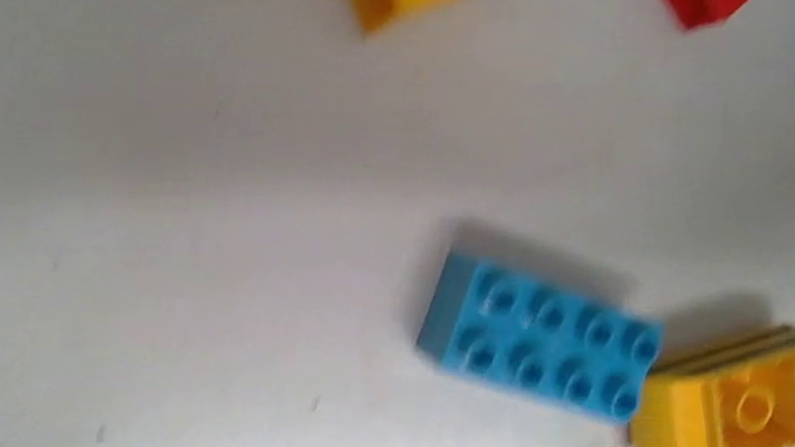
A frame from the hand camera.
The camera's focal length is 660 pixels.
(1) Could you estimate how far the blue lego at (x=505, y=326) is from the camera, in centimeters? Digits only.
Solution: 17.7
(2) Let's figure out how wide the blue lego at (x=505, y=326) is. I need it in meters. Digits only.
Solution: 0.030
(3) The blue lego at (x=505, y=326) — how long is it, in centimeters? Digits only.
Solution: 6.6
